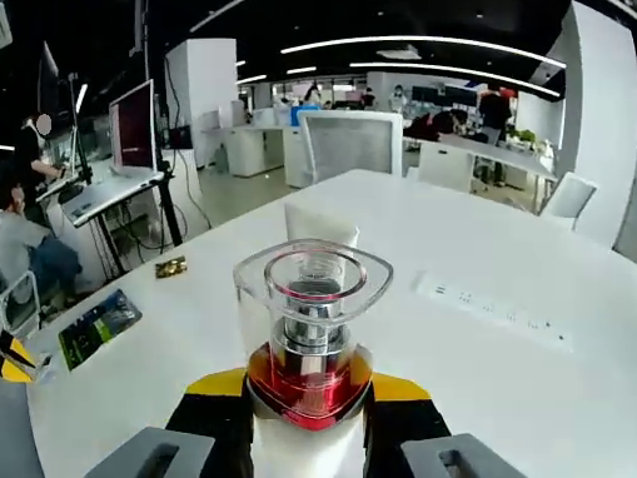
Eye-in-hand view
From the viewpoint, pixel (148,219) is farther than pixel (129,267) by approximately 0.30 meters.
Along the camera's viewing axis, pixel (448,163) is 1.92 meters out.
Pixel (502,178) appears at a camera distance of 3.31 meters.
Out of pixel (220,115) and pixel (123,426), the one further from the camera is pixel (220,115).
Pixel (312,368) has a depth from the camera of 0.07 meters.
